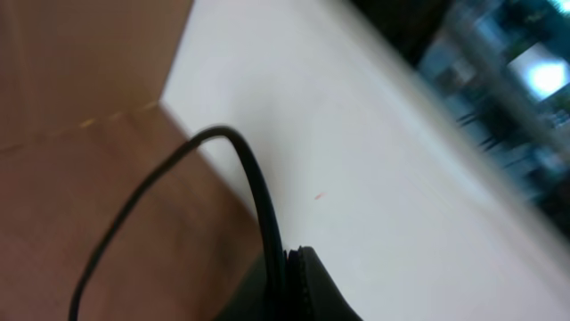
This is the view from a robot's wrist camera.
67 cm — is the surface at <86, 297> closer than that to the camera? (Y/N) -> Y
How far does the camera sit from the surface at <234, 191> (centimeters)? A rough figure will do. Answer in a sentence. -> Seen from the camera, the surface at <234, 191> lies at a depth of 59 cm.
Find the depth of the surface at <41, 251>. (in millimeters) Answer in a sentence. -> The range from the camera to the surface at <41, 251> is 379 mm.
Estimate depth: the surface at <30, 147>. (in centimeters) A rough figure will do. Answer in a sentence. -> The camera is separated from the surface at <30, 147> by 43 cm.
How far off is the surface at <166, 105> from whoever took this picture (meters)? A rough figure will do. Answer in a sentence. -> From where the picture was taken, the surface at <166, 105> is about 0.60 m away.
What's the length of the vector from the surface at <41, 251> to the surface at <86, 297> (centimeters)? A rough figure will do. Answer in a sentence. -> The segment joining the surface at <41, 251> and the surface at <86, 297> has a length of 8 cm.
